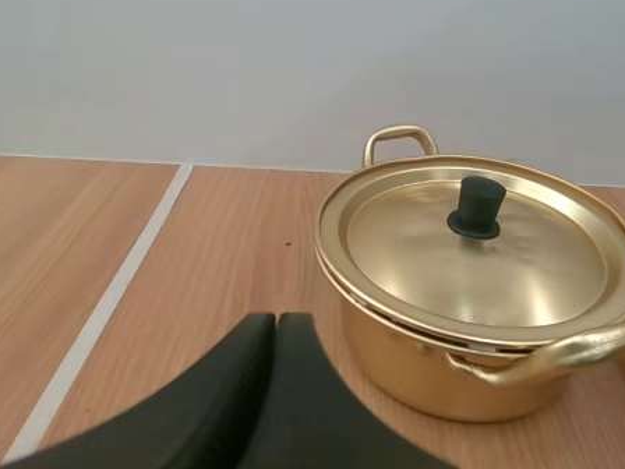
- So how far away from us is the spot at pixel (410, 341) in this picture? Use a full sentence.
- The picture puts the spot at pixel (410, 341) at a depth of 0.23 m.
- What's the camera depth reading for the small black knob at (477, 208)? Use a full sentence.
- The small black knob at (477, 208) has a depth from the camera of 0.26 m.
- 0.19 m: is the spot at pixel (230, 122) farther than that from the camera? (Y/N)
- Y.
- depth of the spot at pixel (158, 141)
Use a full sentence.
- The estimated depth of the spot at pixel (158, 141) from the camera is 0.49 m.
